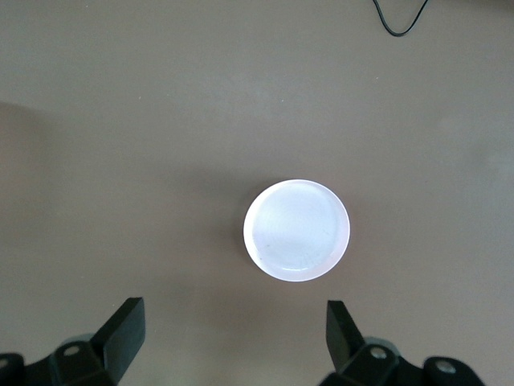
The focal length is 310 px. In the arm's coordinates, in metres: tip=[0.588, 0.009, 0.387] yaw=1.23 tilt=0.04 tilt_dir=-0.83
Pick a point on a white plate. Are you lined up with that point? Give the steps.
White plate: pixel (297, 223)
Where the gripper would land: (255, 194)
Gap right in the image: about 0.075 m
Gap up in the image: about -0.052 m
Image right, in the arm's axes = (cos(yaw), sin(yaw)) = (cos(1.23), sin(1.23)) = (0.334, 0.942)
Image up, in the arm's axes = (-sin(yaw), cos(yaw)) = (-0.942, 0.334)
Move = gap right * image right + gap up * image up = 0.075 * (0.334, 0.942) + (-0.052) * (-0.942, 0.334) = (0.074, 0.053) m
Goal = tip + move = (0.588, 0.009) + (0.074, 0.053) = (0.662, 0.062) m
Distance to move = sqrt(0.074^2 + 0.053^2) = 0.091 m
Lined up (within 0.02 m)? 0.091 >= 0.02, so no
